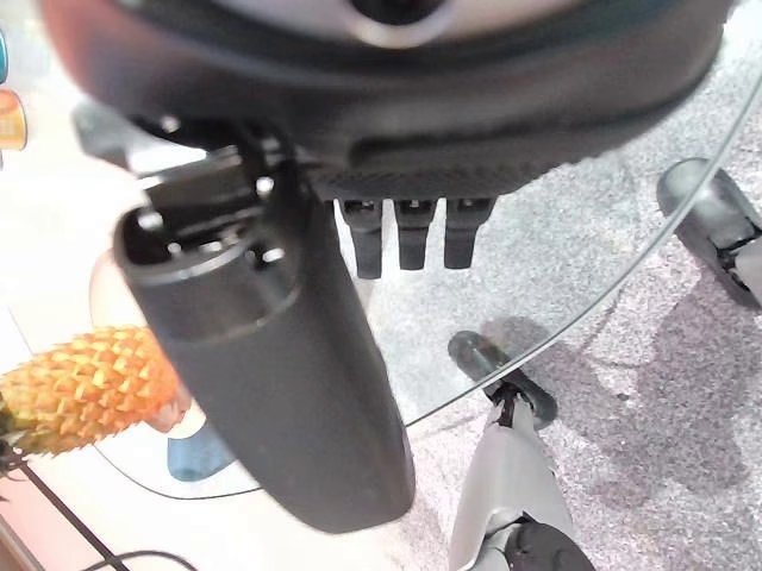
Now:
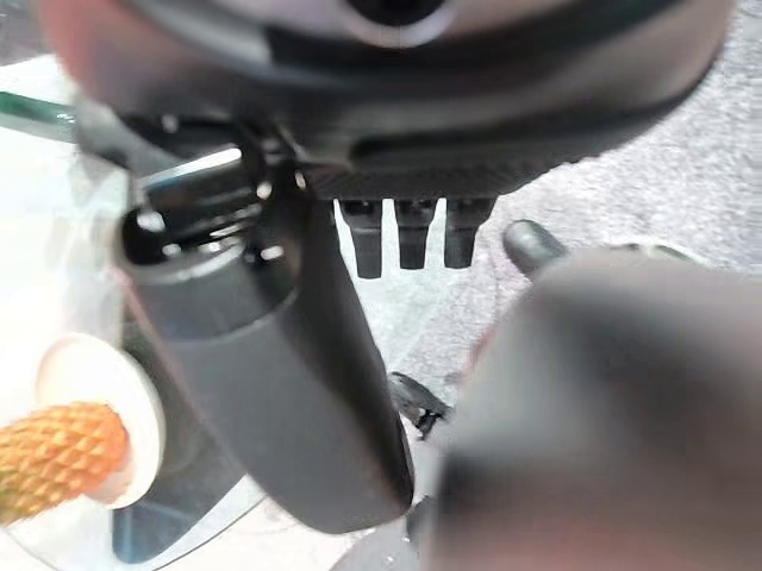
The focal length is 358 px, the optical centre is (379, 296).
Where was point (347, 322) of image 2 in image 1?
on the gripper
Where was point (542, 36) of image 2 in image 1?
on the gripper
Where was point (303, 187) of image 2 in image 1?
on the gripper
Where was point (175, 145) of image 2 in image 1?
moved
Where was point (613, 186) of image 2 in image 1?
out of view
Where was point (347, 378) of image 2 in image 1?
on the gripper
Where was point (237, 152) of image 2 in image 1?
moved
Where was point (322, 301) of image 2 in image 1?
on the gripper
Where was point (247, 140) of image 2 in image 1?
on the gripper
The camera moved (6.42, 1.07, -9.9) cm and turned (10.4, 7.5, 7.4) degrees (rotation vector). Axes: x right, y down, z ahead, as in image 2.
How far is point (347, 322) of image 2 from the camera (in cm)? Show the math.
In image 1: it moves with the camera, so can't triangulate
Depth by eye ≈ 7.2 cm
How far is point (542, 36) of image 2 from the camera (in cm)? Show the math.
In image 1: it moves with the camera, so can't triangulate
Depth by eye ≈ 4.6 cm
